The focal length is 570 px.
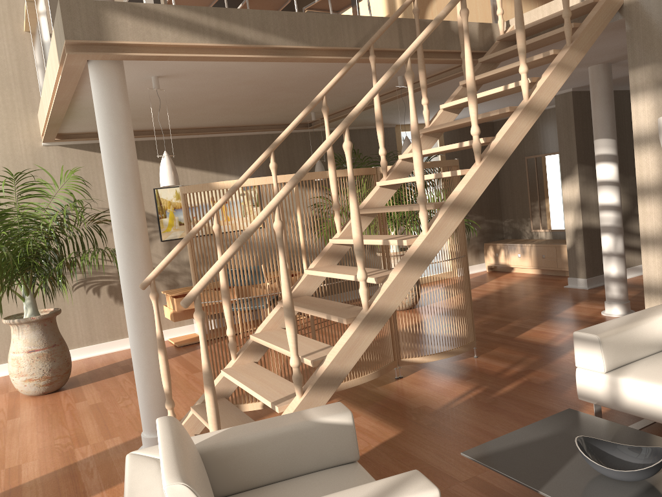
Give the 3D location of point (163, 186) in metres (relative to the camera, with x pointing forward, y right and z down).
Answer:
(4.21, -1.23, -0.46)

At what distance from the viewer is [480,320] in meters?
6.04

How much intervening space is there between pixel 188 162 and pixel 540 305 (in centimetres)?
443

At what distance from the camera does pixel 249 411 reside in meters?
4.12

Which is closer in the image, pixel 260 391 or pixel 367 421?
pixel 260 391

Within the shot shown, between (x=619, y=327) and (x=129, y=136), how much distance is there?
301 centimetres

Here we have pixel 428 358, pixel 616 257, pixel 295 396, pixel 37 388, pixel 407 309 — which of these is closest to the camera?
pixel 295 396

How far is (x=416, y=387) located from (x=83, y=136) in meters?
4.56

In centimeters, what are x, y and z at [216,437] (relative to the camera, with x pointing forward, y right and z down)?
(224, -45, 74)

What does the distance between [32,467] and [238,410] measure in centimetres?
147

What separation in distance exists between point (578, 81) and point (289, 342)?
514 cm

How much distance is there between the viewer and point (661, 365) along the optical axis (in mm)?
2959

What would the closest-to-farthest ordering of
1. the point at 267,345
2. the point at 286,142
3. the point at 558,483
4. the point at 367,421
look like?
the point at 558,483 < the point at 267,345 < the point at 367,421 < the point at 286,142

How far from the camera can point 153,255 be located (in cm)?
678

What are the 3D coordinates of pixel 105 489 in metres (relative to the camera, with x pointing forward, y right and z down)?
(3.18, -1.25, 1.34)

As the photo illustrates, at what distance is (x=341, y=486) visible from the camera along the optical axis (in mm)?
2108

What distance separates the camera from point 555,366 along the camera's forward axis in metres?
4.32

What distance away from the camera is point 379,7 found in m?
6.07

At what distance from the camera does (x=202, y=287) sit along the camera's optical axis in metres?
2.46

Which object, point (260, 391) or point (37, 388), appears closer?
point (260, 391)

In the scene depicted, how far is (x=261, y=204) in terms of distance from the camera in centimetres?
742

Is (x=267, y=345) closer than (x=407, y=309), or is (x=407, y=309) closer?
(x=267, y=345)

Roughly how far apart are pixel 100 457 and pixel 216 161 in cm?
425
